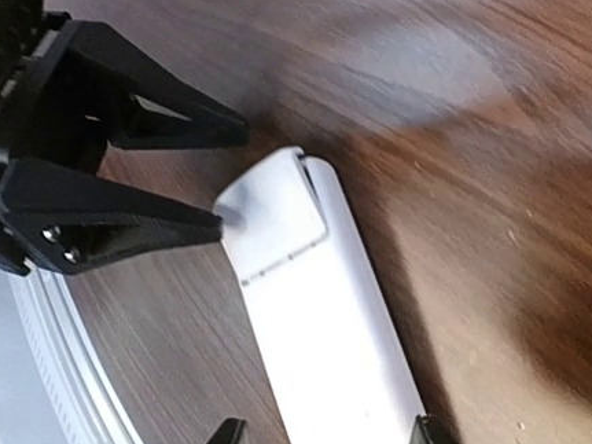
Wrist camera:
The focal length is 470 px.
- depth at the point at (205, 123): 7 inches
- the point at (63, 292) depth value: 14 inches
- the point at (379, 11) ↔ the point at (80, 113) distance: 5 inches
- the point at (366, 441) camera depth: 6 inches
